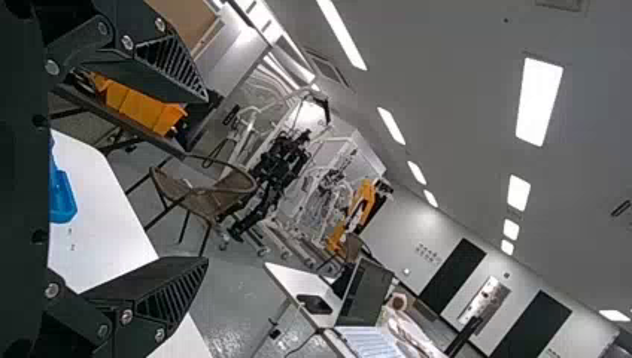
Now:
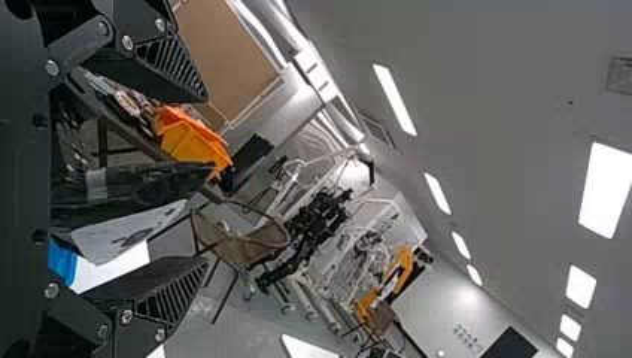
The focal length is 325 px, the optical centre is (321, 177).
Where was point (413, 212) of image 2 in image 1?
[370, 147]
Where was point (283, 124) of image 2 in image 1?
[230, 72]
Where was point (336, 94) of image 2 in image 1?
[280, 34]
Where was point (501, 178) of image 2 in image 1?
[448, 103]
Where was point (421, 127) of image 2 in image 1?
[370, 61]
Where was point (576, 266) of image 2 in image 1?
[514, 175]
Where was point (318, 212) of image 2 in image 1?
[279, 157]
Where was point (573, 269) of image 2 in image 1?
[512, 178]
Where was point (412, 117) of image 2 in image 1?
[360, 51]
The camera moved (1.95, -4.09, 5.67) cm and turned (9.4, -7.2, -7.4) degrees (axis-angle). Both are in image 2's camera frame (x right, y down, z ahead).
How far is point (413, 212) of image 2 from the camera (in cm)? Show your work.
Match in image 1: (370, 147)
Lens distortion: small
Corrected for the turn = (370, 147) rotated by (-9.4, 7.2, 7.4) degrees = (413, 210)
Parallax in y = 210 − 212 = -2 px, too small to triangulate
Depth by eye ≈ 739.2 cm
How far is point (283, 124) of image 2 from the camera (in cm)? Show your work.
Match in image 1: (230, 72)
Lens distortion: small
Corrected for the turn = (230, 72) rotated by (-9.4, 7.2, 7.4) degrees = (285, 123)
Parallax in x = 285 − 283 = 2 px, too small to triangulate
Depth by eye ≈ 570.9 cm
